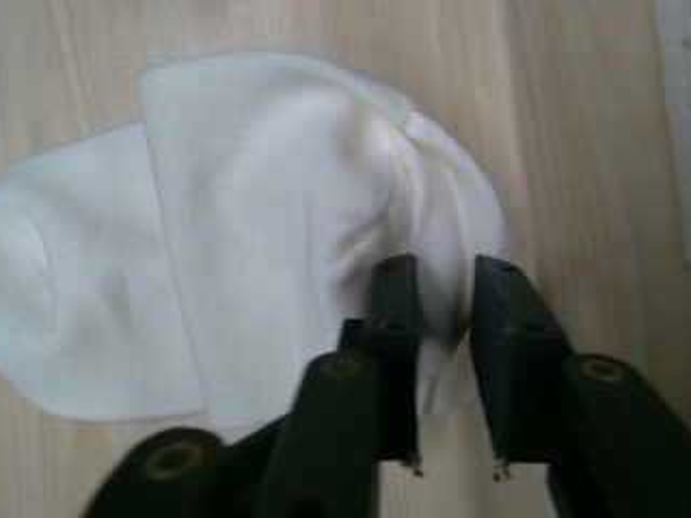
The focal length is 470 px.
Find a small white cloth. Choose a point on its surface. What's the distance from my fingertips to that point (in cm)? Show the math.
Where the fingertips would meet: pixel (433, 286), depth ≈ 11.2 cm
Small white cloth: pixel (316, 182), depth ≈ 9.2 cm
Ahead = object depth - fingertip depth = 9.2 - 11.2 = -2.0 cm
Right of the fingertips ≈ -2.5 cm
Down from the fingertips ≈ -2.2 cm
Total distance = √(ahead² + right² + down²) = √((-2.0)² + (-2.5)² + (-2.2)²) = 3.9 cm
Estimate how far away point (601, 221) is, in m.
0.122
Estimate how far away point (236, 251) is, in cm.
9.8
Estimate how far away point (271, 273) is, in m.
0.098
